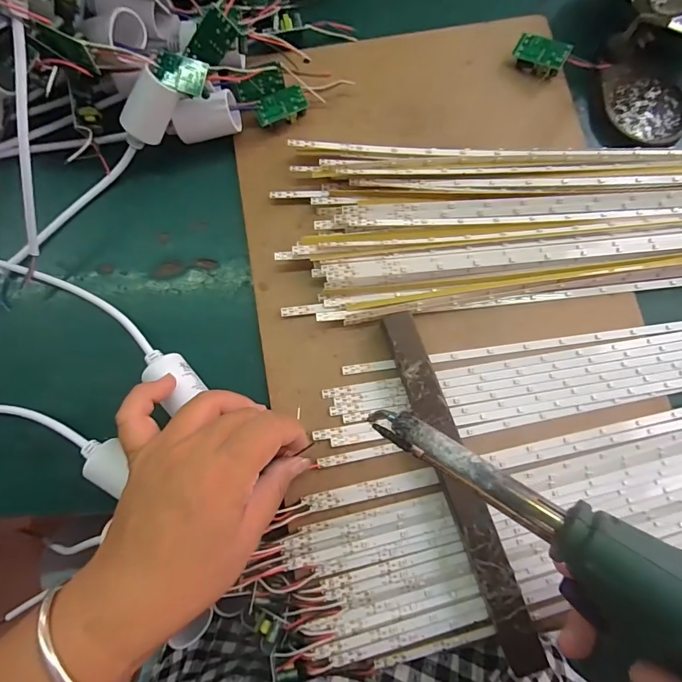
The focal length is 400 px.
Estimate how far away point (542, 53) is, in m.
0.30
